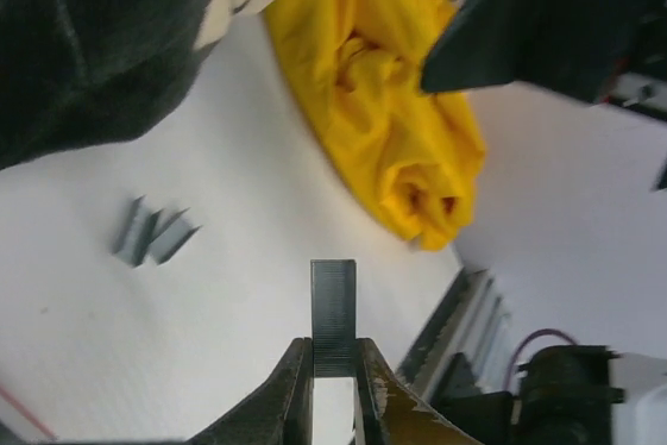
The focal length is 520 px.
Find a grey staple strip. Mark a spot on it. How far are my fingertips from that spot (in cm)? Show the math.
Where the fingertips would meet: pixel (334, 349), depth ≈ 14.9 cm
Grey staple strip: pixel (334, 271), depth ≈ 14.5 cm
Forward = object depth − fingertip depth = 14.5 − 14.9 = -0.4 cm
Right of the fingertips ≈ 0.0 cm
Down from the fingertips ≈ -2.2 cm
Straight-line distance = √(forward² + right² + down²) = √((-0.4)² + 0.0² + (-2.2)²) = 2.2 cm
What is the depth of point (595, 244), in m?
0.648
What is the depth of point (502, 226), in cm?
69.2
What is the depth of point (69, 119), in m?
0.165
